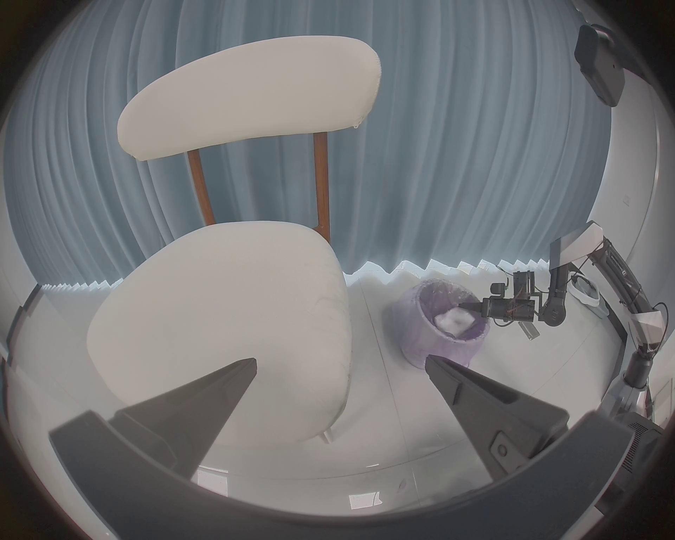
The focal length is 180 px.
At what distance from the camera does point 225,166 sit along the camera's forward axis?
535mm

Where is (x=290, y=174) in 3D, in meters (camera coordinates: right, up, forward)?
(-0.169, 0.344, 0.594)

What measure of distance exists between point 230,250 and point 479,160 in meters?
0.97

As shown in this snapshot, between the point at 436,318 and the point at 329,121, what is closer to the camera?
the point at 329,121

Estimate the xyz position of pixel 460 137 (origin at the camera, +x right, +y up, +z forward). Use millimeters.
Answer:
(468, 507, 517)

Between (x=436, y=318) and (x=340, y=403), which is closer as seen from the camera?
(x=340, y=403)

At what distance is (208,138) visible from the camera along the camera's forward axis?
26.6 centimetres

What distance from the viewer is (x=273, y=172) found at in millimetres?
574

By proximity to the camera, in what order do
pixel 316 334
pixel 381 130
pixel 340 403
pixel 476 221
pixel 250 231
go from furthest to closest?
pixel 476 221 > pixel 381 130 > pixel 250 231 > pixel 316 334 > pixel 340 403

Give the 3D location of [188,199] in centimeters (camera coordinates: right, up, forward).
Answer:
(-57.2, 27.4, 55.2)

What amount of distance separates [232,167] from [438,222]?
2.827 feet

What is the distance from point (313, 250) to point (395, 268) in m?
0.66

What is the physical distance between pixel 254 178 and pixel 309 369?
0.60 m

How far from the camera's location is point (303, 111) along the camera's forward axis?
0.23 metres

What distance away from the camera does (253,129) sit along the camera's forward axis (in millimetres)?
267

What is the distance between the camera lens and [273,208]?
653 millimetres

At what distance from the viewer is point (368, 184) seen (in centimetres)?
61.1

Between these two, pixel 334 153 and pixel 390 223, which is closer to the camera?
pixel 334 153

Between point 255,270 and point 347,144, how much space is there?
52.6 centimetres

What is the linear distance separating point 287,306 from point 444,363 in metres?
0.17

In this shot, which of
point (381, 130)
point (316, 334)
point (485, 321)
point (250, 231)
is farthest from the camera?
point (381, 130)

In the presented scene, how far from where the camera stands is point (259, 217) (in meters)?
0.61

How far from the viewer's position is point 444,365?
0.07 meters
